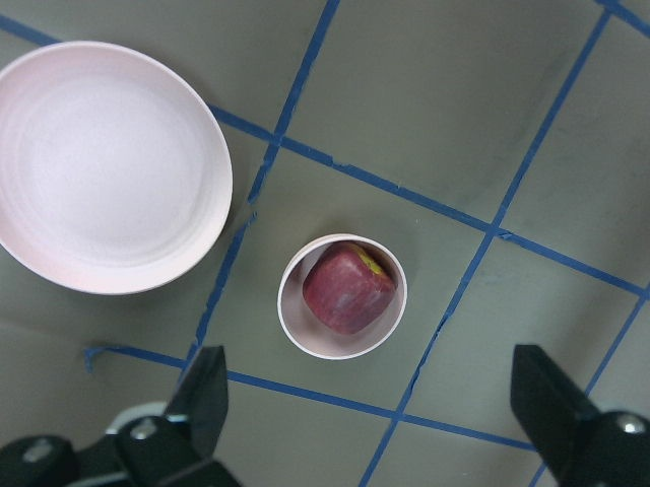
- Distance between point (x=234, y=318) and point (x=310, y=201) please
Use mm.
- 137 mm.
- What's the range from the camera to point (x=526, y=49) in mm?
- 441 mm.
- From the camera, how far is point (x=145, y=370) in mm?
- 463 mm.
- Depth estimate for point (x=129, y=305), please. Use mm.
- 439 mm.
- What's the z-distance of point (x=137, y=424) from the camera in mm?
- 98 mm.
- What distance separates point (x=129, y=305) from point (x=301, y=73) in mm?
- 262 mm.
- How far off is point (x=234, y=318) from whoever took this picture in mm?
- 466 mm.
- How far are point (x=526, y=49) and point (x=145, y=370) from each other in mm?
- 474 mm.
